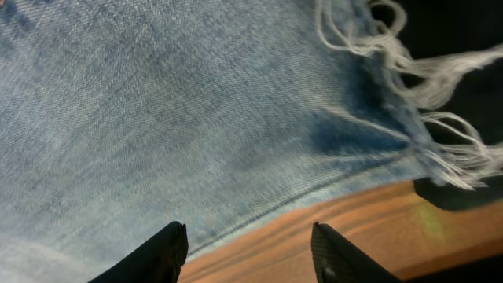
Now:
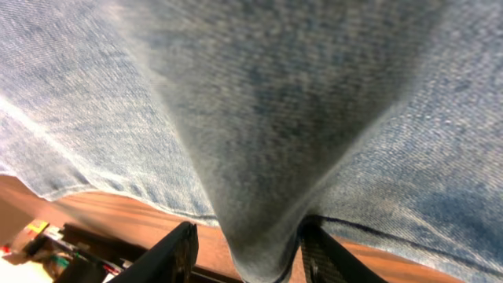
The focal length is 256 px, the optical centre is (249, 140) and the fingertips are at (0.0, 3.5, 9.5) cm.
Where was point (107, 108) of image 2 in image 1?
[92, 209]
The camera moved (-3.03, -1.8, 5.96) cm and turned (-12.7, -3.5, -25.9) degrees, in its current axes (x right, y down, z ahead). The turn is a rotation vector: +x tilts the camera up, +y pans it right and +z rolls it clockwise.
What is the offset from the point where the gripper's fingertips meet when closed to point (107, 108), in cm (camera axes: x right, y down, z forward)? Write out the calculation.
In image 1: (92, 209)
Lens distortion: small, but the parallax is too slight for a reliable depth
Estimated depth ≈ 9.0 cm
Right of the camera = (x − centre x) × depth / focal length = (107 − 249) × 9.0 / 256 = -5.0 cm
Down from the camera = (y − centre y) × depth / focal length = (108 − 140) × 9.0 / 256 = -1.1 cm
From the fingertips = (right, down, depth) − fingertips = (-5.0, -1.1, 9.0) − (0.0, 3.5, 9.5) = (-5.0, -4.6, -0.5) cm
Would the fingertips close on that exact spot? no
